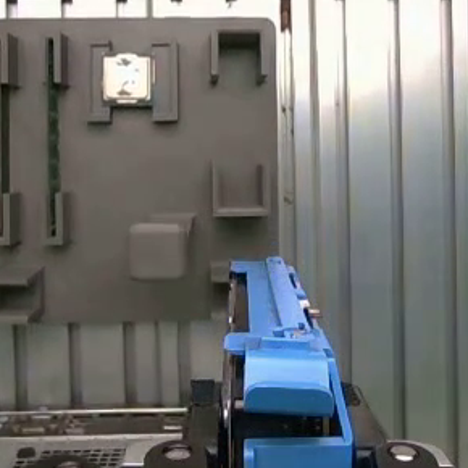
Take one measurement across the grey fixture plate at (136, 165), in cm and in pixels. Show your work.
Actual size ≈ 21.5 cm
Opposite edges: (129, 20), (132, 320)
Size in the image = √((132 − 129)² + (320 − 20)²) = 300 px
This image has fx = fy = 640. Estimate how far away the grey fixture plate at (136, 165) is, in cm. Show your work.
Depth = focal length × actual size ÷ size in the image = 640 × 21.5 ÷ 300 = 45.9 cm
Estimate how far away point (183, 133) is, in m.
0.458
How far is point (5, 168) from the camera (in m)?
0.448
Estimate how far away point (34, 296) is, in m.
0.439
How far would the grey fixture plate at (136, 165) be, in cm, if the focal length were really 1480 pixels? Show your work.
Depth = focal length × actual size ÷ size in the image = 1480 × 21.5 ÷ 300 = 106.1 cm
